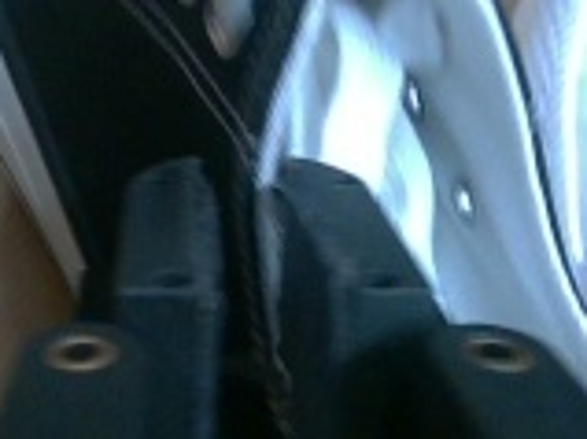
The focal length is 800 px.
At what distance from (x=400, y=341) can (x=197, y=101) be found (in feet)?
0.198

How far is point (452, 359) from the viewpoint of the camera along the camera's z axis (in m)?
0.074

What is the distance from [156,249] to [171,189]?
1.4 centimetres

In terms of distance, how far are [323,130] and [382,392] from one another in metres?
0.055

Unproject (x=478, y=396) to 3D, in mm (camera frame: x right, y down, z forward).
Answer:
(15, 15, 70)

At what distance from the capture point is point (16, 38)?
13.6 centimetres

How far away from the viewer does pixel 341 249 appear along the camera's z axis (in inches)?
3.45

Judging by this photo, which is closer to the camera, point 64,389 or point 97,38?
point 64,389

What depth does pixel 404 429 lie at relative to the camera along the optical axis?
0.082m

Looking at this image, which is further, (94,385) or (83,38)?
(83,38)

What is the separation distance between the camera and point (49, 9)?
13.5 cm

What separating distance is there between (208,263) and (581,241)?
107 mm

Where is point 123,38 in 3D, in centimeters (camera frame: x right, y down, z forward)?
(-2.9, -3.0, 13.2)

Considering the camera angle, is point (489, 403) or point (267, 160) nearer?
point (489, 403)

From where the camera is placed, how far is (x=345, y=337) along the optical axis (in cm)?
8.0

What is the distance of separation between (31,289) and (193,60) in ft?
0.206

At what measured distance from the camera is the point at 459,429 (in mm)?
69

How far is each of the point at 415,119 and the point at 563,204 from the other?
0.160ft

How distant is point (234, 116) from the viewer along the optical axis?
0.401ft

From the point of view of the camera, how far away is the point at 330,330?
0.081 m

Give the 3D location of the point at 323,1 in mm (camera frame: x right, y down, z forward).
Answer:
(4, -34, 126)
